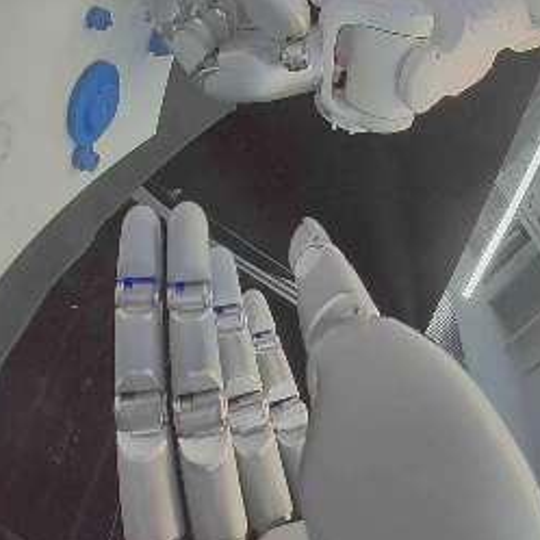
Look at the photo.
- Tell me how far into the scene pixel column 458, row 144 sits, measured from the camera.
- 1112 mm.
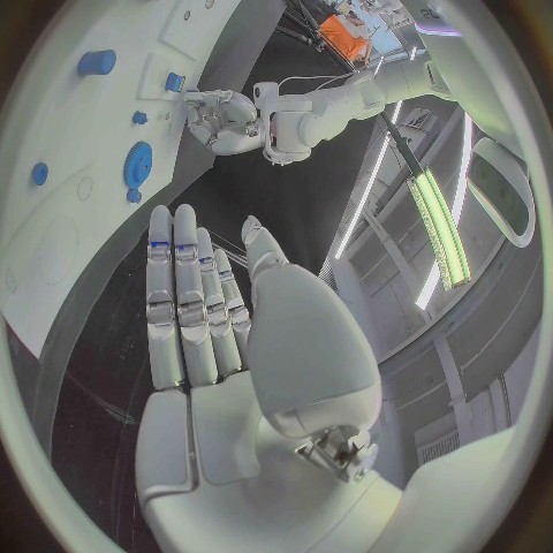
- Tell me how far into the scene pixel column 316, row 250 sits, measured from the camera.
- 1424 mm.
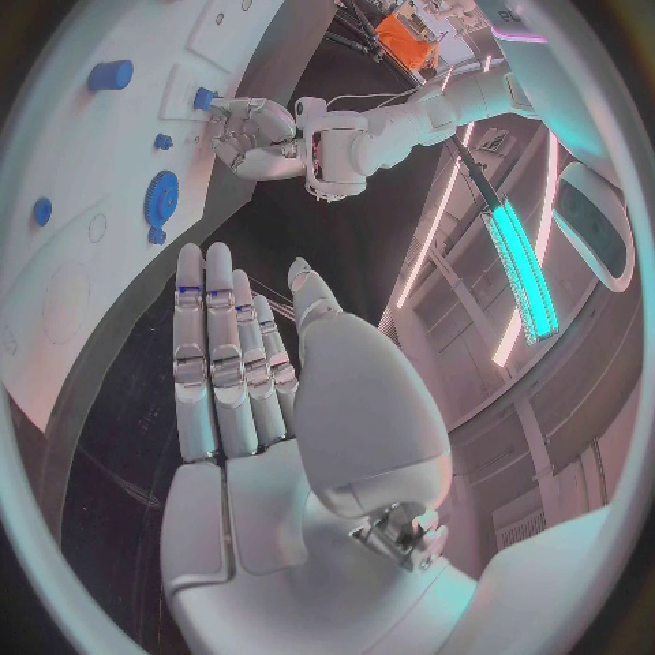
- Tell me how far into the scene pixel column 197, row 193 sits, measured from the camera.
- 267 mm.
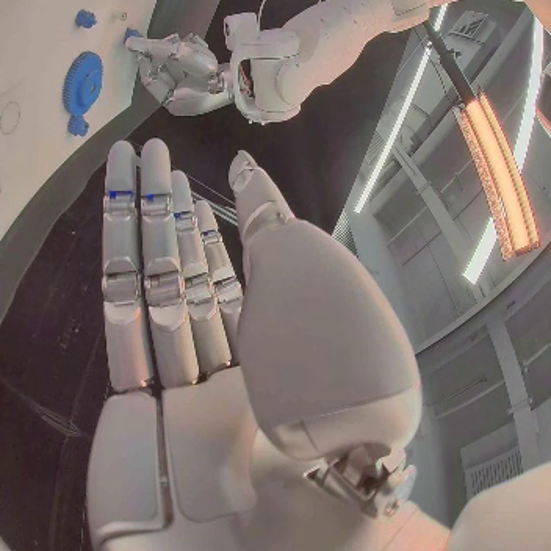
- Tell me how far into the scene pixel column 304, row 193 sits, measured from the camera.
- 1305 mm.
